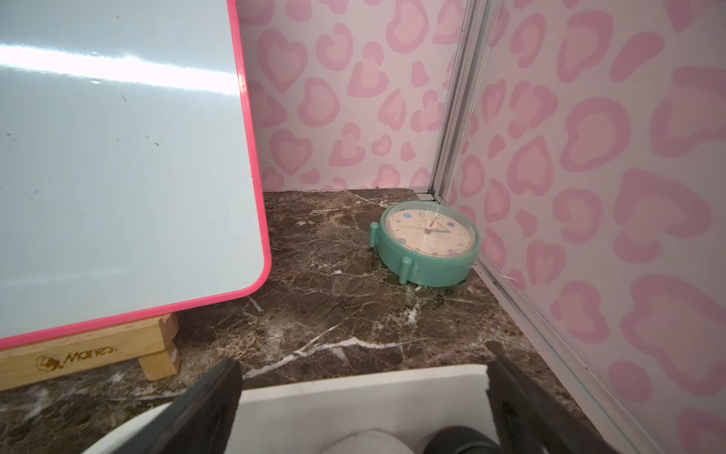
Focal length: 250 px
[request] Report the depth value at the spot at pixel (325, 332). No need to be exact. Say it as you would aloud.
[reply] Twenty-four centimetres
[request] Distance from camera to the spot at pixel (592, 186) minus distance to the spot at pixel (348, 432): what is it? No need to be exact. Say it as you would aloud.
[reply] Twelve centimetres
[request] How far back from the lens is the spot at pixel (580, 75)? No need to be exact. Say it as you would aloud.
[reply] Twenty-eight centimetres
[request] Which is farther out, the spot at pixel (67, 265) or the spot at pixel (610, 279)?
[reply] The spot at pixel (610, 279)
